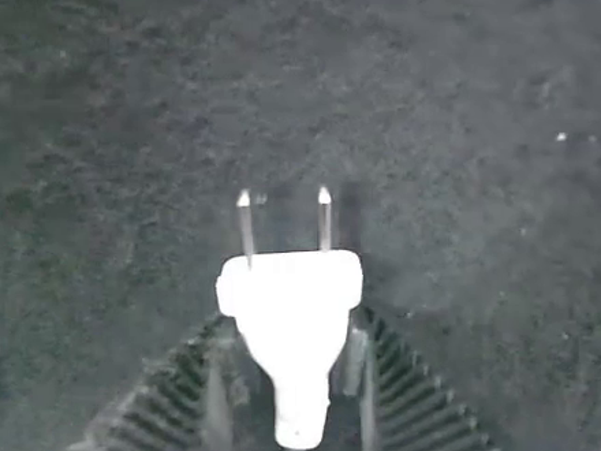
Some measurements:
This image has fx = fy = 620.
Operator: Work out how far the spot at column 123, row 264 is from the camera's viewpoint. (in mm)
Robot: The depth is 113 mm.
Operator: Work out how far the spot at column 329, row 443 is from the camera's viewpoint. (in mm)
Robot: The depth is 125 mm.
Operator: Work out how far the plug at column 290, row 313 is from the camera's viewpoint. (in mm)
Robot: The depth is 109 mm.
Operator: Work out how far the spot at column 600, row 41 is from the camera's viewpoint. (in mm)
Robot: The depth is 100 mm.
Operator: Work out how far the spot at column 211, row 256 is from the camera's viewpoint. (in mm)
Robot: The depth is 113 mm.
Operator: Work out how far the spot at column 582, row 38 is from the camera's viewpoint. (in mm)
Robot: The depth is 100 mm.
